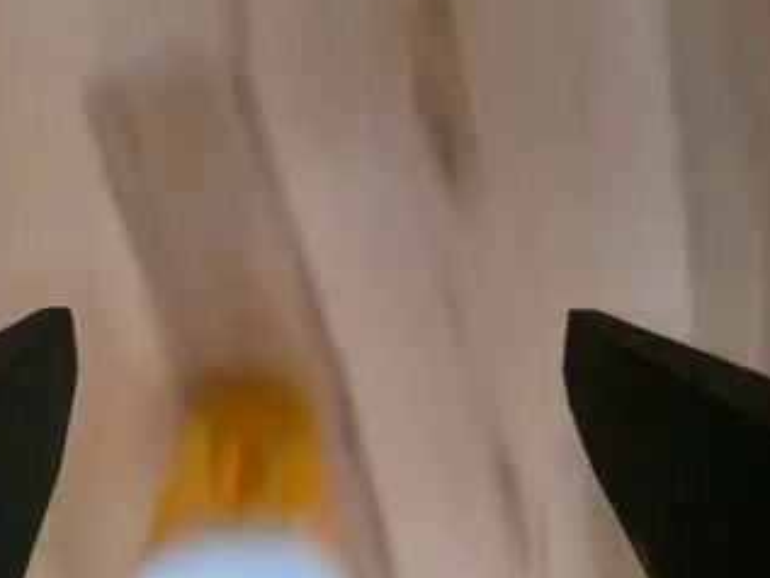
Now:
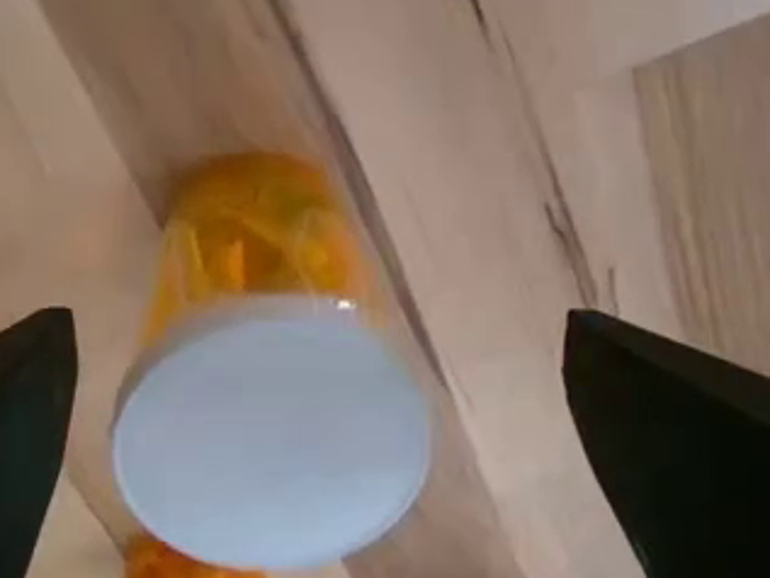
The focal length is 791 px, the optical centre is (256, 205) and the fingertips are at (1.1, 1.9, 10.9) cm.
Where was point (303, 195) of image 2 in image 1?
[293, 422]
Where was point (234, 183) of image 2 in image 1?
[241, 400]
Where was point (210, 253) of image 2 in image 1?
[219, 469]
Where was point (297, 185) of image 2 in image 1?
[293, 408]
